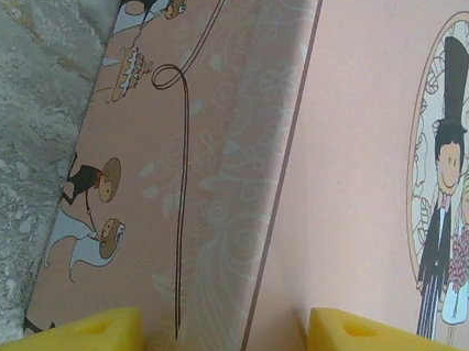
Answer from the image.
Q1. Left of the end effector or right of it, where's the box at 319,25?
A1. right

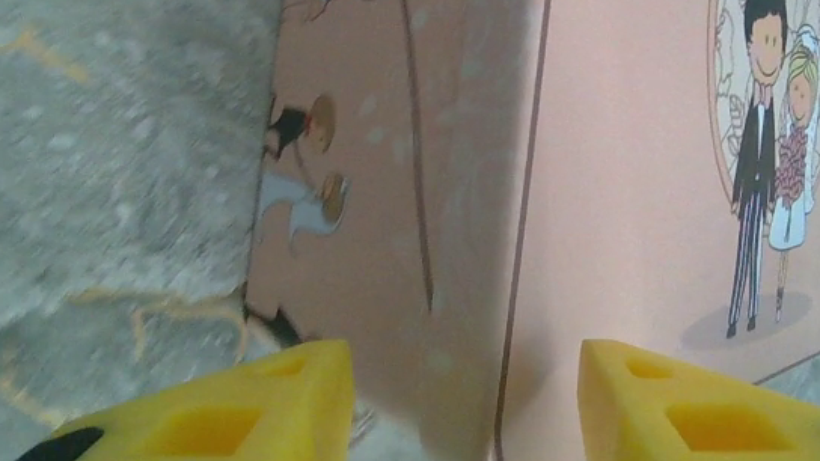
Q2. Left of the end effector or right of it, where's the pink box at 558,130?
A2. right

